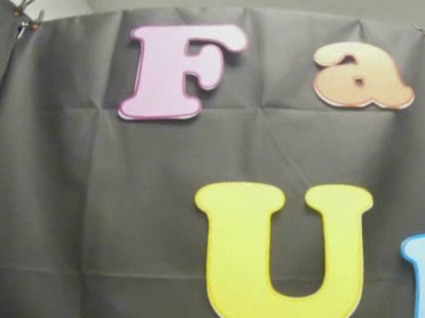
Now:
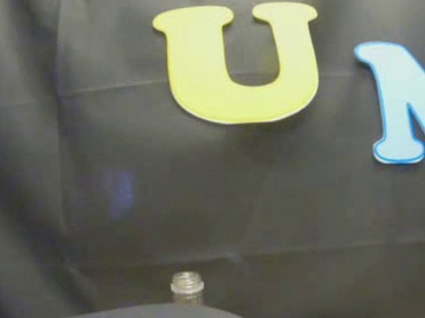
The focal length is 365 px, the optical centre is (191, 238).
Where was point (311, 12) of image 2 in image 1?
[366, 199]
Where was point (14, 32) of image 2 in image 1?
[39, 175]
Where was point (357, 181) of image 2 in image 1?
out of view
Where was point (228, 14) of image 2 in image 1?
[279, 197]
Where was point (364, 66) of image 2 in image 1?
[408, 265]
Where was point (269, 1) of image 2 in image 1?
[325, 182]
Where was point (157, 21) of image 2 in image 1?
[200, 196]
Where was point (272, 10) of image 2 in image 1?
[326, 197]
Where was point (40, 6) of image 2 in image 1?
[71, 141]
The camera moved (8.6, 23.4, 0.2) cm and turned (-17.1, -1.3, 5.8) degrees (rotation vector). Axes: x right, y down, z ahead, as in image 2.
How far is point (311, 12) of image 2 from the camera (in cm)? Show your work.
Match in image 1: (366, 199)
Lens distortion: too large to triangulate
Depth by eye ~ 61.0 cm
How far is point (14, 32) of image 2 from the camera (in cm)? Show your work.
Match in image 1: (39, 175)
Lens distortion: too large to triangulate
Depth by eye ~ 69.4 cm
